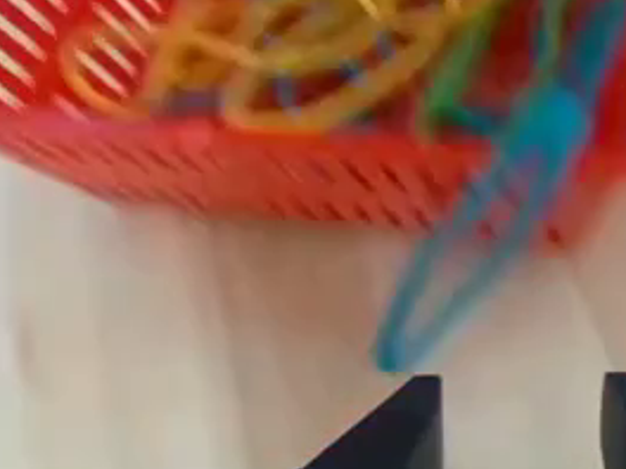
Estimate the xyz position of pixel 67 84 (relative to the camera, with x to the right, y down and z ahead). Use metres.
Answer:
(-0.059, -0.037, 0.206)

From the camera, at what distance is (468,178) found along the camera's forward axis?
0.445 ft

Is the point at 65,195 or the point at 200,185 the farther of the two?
the point at 65,195

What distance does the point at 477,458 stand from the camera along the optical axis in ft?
0.496

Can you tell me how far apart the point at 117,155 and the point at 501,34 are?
96 mm

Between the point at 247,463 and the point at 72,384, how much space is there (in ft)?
0.162

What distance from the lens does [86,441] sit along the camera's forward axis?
0.600 ft

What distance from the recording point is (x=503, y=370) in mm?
157

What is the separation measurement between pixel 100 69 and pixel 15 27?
23mm

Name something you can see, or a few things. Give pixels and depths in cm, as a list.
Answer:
- bin [3,8]: 19.2 cm

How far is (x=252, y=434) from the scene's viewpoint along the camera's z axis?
0.170 m

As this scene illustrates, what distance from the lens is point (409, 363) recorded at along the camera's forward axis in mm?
165

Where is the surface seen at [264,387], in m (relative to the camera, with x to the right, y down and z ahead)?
(-0.010, 0.034, 0.174)

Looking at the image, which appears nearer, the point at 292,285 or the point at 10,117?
the point at 10,117

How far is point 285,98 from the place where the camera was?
19.7 centimetres

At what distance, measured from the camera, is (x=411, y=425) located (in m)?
0.086

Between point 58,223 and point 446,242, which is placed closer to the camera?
point 446,242

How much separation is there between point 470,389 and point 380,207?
43 mm
